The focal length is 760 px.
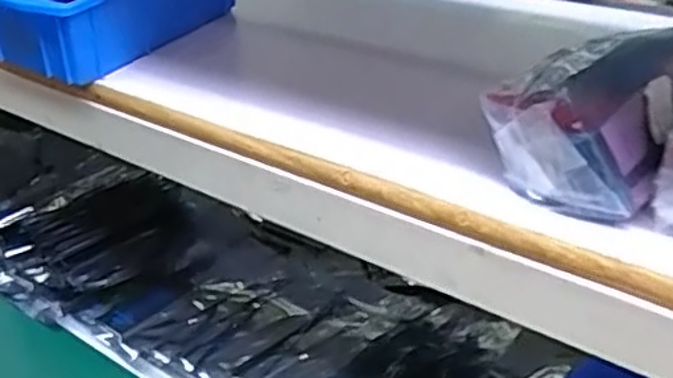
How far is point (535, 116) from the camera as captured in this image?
376 mm

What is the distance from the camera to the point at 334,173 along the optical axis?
1.409 feet

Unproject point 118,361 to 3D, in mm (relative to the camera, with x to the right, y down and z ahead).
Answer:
(-178, 142, 599)

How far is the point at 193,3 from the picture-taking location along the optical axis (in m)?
0.574

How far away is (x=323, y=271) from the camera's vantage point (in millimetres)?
687

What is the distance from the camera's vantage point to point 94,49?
20.12 inches

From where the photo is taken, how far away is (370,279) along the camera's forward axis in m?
0.667

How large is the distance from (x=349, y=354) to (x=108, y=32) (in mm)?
292

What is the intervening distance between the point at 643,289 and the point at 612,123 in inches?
2.94

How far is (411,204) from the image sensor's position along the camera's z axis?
414 millimetres

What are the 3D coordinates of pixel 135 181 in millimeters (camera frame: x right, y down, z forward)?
(-192, -8, 704)

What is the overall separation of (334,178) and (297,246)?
0.987 feet

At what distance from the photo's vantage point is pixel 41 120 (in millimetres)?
576

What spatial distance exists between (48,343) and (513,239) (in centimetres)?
41.2

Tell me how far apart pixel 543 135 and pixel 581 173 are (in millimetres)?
24

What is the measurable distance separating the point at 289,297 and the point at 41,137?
1.253 ft

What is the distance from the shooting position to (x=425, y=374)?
560 millimetres

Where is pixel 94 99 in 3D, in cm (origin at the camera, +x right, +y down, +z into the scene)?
(-17.0, -6.4, 51.4)
